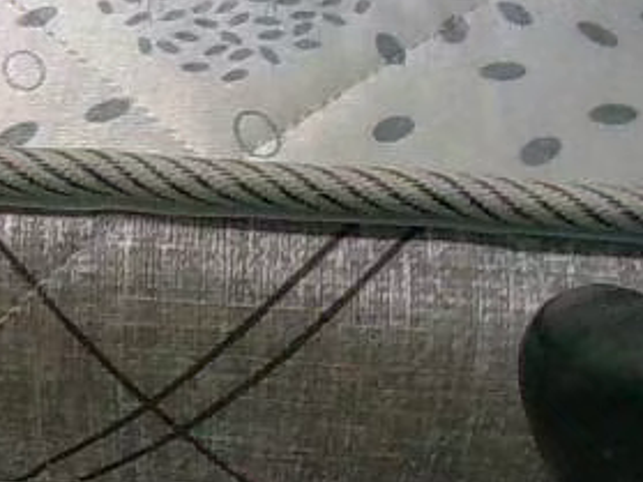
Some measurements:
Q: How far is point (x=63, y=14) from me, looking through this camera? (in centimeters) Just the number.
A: 19.1
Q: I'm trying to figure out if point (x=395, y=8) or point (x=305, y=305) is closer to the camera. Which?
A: point (x=305, y=305)
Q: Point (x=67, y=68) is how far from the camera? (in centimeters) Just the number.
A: 18.2
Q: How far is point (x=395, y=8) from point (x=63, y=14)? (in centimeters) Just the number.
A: 6.9
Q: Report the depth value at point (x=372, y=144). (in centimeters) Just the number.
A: 17.7
